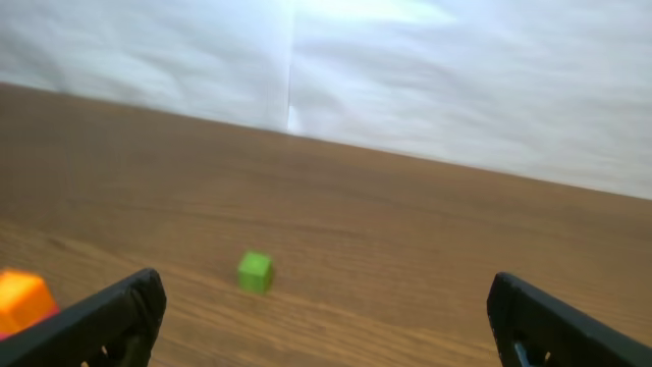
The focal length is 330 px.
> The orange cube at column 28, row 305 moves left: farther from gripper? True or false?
true
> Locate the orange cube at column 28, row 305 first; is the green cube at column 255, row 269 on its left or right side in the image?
right
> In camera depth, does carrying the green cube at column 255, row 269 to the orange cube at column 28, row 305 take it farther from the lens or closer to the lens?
closer
